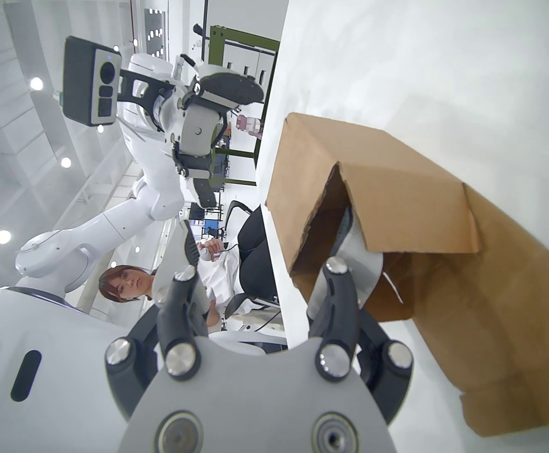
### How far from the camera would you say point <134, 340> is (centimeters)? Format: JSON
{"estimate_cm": 6.8}

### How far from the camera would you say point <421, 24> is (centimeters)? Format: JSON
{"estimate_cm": 12.3}

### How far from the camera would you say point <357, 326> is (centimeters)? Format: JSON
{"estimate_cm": 6.6}

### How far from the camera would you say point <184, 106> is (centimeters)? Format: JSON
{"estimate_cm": 20.2}

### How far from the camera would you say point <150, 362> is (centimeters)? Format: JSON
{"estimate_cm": 6.6}

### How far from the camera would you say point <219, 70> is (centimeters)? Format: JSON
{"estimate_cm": 15.8}

